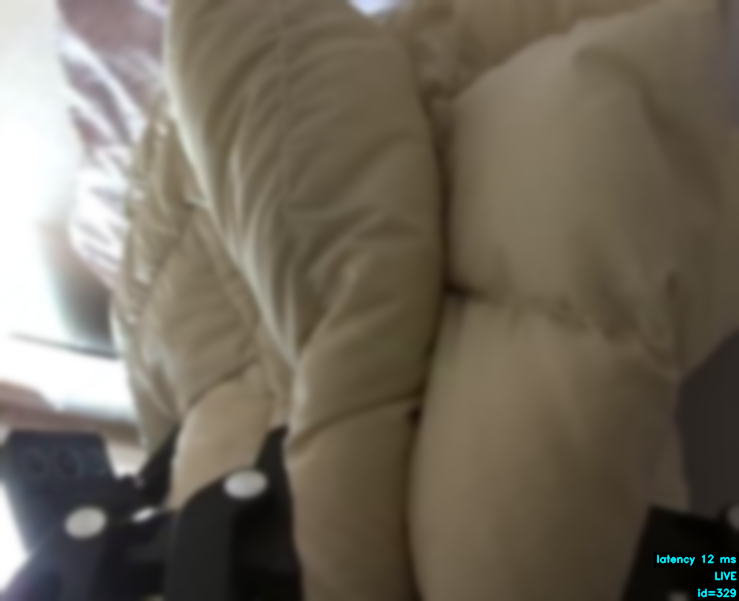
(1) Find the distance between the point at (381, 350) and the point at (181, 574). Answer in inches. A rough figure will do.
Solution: Roughly 2 inches
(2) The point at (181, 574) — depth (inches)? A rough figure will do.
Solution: Roughly 3 inches
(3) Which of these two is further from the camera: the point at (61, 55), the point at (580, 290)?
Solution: The point at (61, 55)
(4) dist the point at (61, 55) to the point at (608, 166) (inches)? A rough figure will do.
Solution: Roughly 20 inches
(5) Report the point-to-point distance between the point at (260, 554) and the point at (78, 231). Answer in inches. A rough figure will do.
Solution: Roughly 29 inches
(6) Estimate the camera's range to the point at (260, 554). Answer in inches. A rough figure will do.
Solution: Roughly 3 inches
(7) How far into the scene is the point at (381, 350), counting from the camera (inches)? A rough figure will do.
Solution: Roughly 3 inches
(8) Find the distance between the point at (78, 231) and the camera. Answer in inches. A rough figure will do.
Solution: Roughly 27 inches
